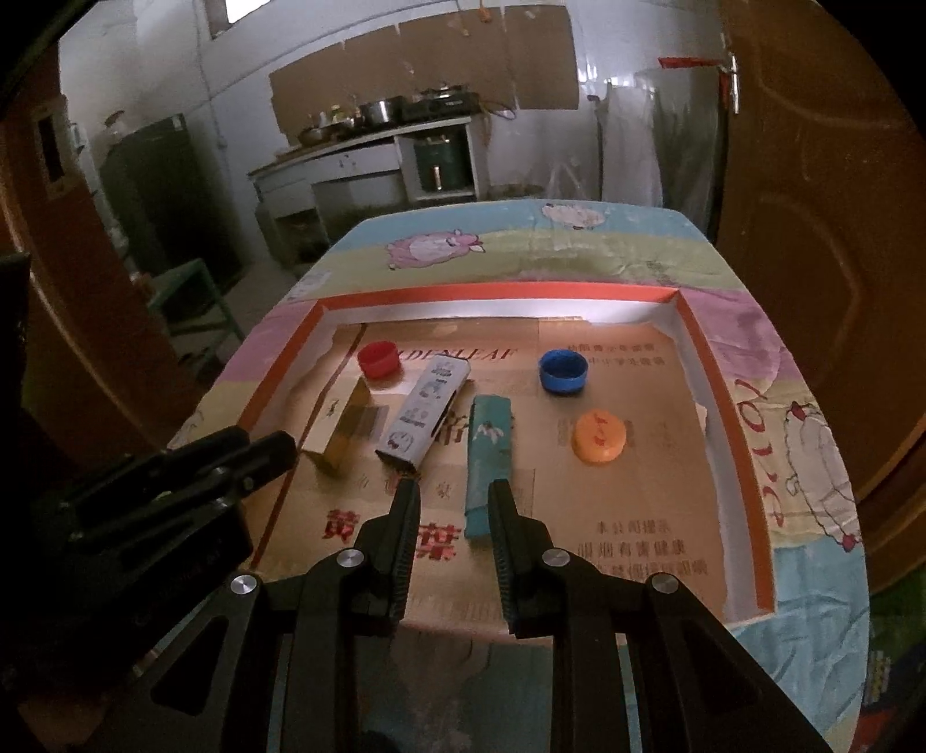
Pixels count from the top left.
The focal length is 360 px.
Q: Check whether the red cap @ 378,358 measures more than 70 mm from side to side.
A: no
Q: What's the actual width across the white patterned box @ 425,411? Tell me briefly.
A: Probably around 26 mm.
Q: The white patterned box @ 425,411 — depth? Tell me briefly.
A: Looks like 203 mm.
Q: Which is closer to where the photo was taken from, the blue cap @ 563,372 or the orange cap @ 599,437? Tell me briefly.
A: The orange cap, by the look of it.
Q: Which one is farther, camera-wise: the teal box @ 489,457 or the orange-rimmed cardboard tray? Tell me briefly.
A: The orange-rimmed cardboard tray.
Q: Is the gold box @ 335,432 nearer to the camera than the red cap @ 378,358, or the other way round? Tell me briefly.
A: The gold box is closer to the camera.
